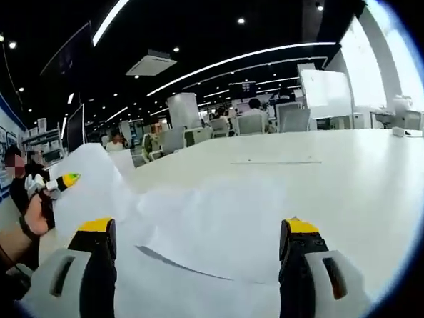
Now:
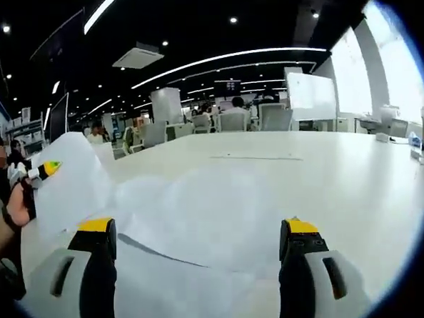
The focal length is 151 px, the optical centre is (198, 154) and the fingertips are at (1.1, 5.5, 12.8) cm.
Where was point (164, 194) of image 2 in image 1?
[184, 203]
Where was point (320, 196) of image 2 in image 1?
[339, 200]
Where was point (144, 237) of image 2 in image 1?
[165, 249]
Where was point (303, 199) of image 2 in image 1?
[323, 204]
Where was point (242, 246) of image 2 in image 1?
[262, 257]
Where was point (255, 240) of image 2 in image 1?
[274, 250]
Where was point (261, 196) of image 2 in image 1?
[282, 204]
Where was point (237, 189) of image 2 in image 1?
[258, 196]
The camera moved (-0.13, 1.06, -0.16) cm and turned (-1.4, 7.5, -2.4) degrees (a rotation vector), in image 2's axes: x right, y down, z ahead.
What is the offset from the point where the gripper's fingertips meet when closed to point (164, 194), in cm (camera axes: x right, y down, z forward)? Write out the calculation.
Same point in image 1: (184, 203)
Lens distortion: small
Corrected for the turn = (184, 203) rotated by (1.4, -7.5, 2.4) degrees = (162, 199)
Disparity in y = 199 − 194 = 5 px, too small to triangulate
Depth ≈ 27.9 cm
Right of the camera ≈ -6.5 cm
Down from the camera ≈ 7.7 cm
Offset = (right, down, depth) − fingertips = (-6.5, 7.7, 27.9) − (1.1, 5.5, 12.8) = (-7.6, 2.2, 15.1) cm
Between the fingers? no
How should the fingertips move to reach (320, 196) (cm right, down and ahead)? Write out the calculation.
Same point in image 1: (339, 200)
Lens distortion: too large to triangulate
Depth ≈ 17.9 cm
Right of the camera ≈ 20.2 cm
Down from the camera ≈ 6.9 cm
Offset = (right, down, depth) − fingertips = (20.2, 6.9, 17.9) − (1.1, 5.5, 12.8) = (19.1, 1.4, 5.1) cm
Between the fingers? no
